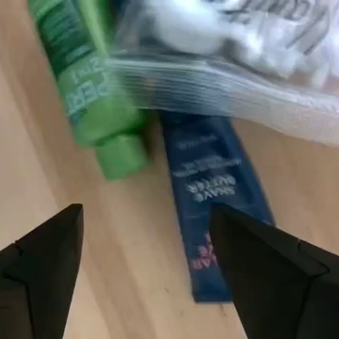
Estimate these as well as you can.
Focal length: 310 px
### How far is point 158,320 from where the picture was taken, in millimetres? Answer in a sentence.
The depth of point 158,320 is 157 mm.

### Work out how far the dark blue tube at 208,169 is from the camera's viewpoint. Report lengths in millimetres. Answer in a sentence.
The dark blue tube at 208,169 sits 128 mm from the camera.

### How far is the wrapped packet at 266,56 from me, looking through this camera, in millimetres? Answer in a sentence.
Seen from the camera, the wrapped packet at 266,56 lies at a depth of 116 mm.

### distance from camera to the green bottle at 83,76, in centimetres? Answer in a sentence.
Relative to the camera, the green bottle at 83,76 sits at a depth of 13.2 cm.

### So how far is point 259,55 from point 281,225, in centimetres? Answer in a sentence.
As the crow flies, point 259,55 to point 281,225 is 7.2 cm.

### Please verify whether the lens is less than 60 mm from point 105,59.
no

